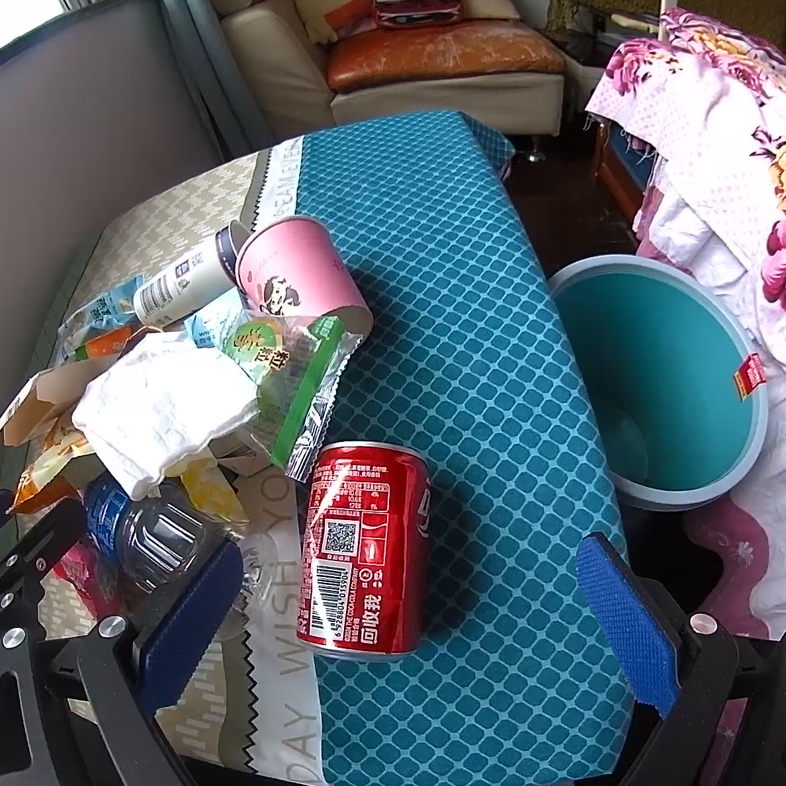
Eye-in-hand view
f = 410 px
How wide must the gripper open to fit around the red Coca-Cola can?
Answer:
about 2.1 inches
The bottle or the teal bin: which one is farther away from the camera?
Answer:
the teal bin
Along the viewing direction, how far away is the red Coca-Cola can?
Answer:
about 6.7 inches
